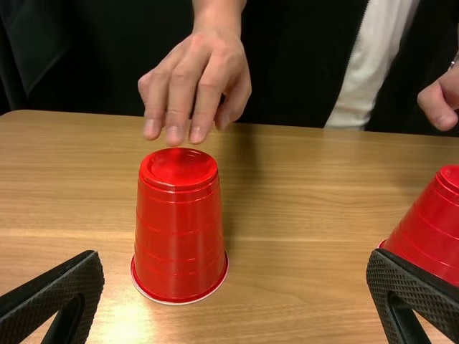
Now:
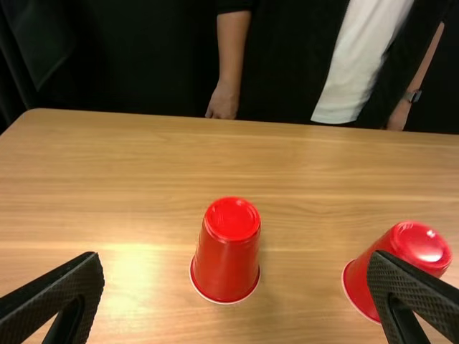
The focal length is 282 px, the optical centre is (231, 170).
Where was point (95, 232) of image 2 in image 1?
[63, 217]
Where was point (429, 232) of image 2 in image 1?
out of view
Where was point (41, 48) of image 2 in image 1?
[34, 48]
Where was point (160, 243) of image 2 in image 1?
hidden
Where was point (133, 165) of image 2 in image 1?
[121, 155]
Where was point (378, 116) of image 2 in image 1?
[391, 121]
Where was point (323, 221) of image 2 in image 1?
[350, 211]
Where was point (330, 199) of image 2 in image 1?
[354, 190]
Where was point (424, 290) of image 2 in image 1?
on the gripper
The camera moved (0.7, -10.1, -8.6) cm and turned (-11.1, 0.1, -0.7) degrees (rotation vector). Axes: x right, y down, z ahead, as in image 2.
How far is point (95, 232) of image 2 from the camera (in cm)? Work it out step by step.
Same point in image 1: (63, 217)
Lens distortion: small
Without the rotation = (63, 217) rotated by (11.1, -0.1, 0.7) degrees = (64, 160)
Shift in y = 160 - 232 = -72 px
Pixels from centre = 160 - 170 = -10 px
Depth = (focal length * move down - pixels from centre * move ahead) / shift = (282 * (-10.1) - (-10) * (-8.6)) / (-72) = (-2848.2 - 86) / (-72) = -2934.2 / (-72) = 40.8 cm
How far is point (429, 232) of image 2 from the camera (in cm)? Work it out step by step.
Same point in image 1: out of view, so can't triangulate
Depth by eye: about 32.4 cm
